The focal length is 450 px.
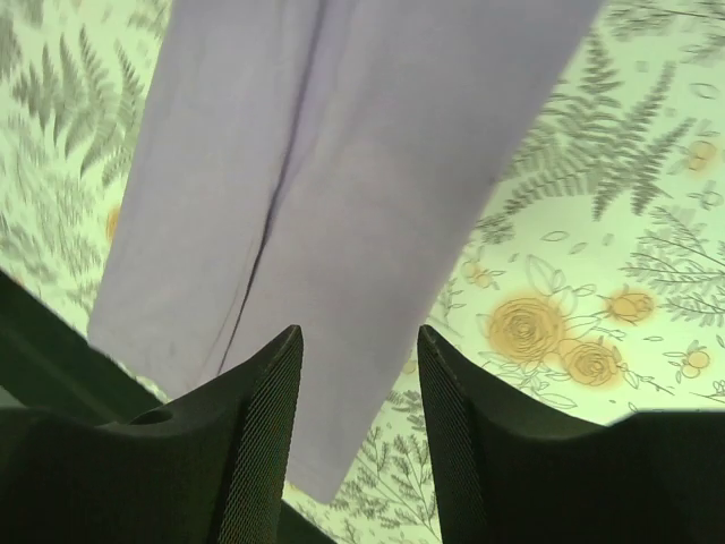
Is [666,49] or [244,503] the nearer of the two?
[244,503]

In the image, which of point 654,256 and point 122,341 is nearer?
point 654,256

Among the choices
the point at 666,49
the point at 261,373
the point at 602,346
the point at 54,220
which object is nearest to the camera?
the point at 261,373

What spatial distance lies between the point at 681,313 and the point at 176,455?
0.263m

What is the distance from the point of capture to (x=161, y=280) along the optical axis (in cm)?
33.5

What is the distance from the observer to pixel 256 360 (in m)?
0.108

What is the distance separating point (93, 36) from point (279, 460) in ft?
1.065

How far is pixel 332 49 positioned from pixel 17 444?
10.17 inches

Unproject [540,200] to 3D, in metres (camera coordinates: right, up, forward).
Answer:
(0.096, 0.041, 0.239)

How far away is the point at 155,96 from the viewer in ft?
0.967

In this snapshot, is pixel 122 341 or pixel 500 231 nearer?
pixel 500 231

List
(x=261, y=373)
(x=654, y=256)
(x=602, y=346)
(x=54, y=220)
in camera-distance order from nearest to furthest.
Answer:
1. (x=261, y=373)
2. (x=654, y=256)
3. (x=602, y=346)
4. (x=54, y=220)

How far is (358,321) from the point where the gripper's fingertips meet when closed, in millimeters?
144

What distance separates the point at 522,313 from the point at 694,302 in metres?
0.085

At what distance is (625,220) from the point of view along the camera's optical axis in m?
0.229

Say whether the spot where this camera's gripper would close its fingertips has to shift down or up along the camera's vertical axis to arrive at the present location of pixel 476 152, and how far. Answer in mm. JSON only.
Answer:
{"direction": "up", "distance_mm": 87}

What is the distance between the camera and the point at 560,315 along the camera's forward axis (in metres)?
0.252

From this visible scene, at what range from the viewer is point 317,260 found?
0.950ft

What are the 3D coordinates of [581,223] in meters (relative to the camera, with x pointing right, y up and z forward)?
(0.117, 0.028, 0.236)

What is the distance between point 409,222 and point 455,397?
0.610 ft

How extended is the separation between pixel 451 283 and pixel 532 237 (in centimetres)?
5.3

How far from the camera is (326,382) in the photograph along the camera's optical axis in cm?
31.3

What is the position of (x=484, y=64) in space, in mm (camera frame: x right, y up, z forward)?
(62, 110, 228)

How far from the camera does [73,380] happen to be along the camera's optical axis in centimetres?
39.8

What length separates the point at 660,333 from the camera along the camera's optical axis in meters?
0.238

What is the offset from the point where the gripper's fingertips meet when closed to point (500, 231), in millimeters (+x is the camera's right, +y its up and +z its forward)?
(79, 45, 101)

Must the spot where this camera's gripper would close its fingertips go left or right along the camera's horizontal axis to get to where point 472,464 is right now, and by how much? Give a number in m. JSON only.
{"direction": "right", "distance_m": 0.019}
